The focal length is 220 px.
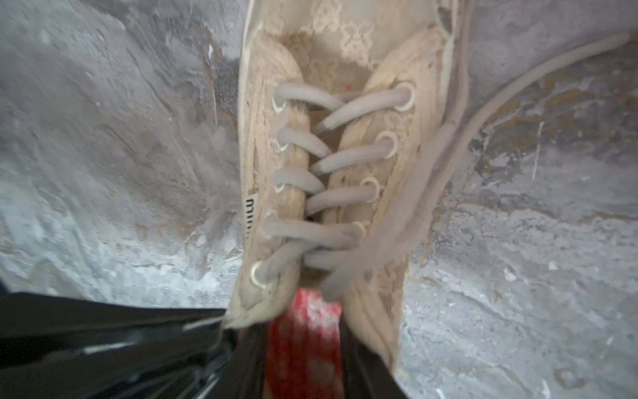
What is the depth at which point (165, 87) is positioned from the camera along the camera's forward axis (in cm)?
16.1

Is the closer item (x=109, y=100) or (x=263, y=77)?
(x=263, y=77)

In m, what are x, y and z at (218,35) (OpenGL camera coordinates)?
(-0.057, 0.098, -0.145)

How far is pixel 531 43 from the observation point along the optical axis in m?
0.11

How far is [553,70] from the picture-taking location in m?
0.10

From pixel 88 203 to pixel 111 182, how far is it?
0.04m

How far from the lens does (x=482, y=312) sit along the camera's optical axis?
5.14 inches

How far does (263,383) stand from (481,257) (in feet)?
0.42

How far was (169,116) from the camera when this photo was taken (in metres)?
0.16

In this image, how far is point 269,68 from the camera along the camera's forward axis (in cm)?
9.0

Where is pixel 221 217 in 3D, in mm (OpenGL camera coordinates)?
(-63, -14, -166)

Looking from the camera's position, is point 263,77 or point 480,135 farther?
point 480,135

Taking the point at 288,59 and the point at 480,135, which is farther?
the point at 480,135

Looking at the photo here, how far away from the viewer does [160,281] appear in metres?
0.19

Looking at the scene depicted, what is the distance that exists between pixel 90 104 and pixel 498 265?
308 mm

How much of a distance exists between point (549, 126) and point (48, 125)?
36.1 cm

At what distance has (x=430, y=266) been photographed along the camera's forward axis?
134 millimetres
